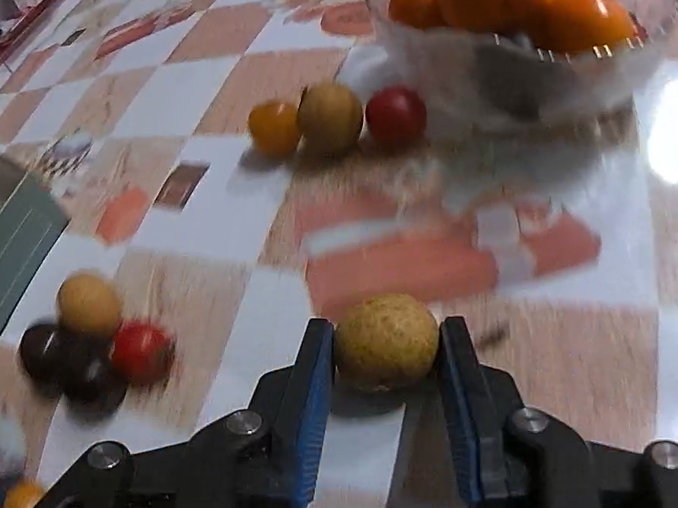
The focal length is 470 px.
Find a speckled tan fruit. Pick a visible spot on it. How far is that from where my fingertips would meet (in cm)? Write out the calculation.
Where the fingertips would meet: pixel (387, 346), depth ≈ 12.9 cm
Speckled tan fruit: pixel (386, 342), depth ≈ 10.8 cm
Forward = object depth − fingertip depth = 10.8 − 12.9 = -2.1 cm
Right of the fingertips ≈ 0.0 cm
Down from the fingertips ≈ -0.7 cm
Straight-line distance = √(forward² + right² + down²) = √((-2.1)² + 0.0² + (-0.7)²) = 2.2 cm
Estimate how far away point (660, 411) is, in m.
0.103
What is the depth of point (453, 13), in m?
0.152
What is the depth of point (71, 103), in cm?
27.0
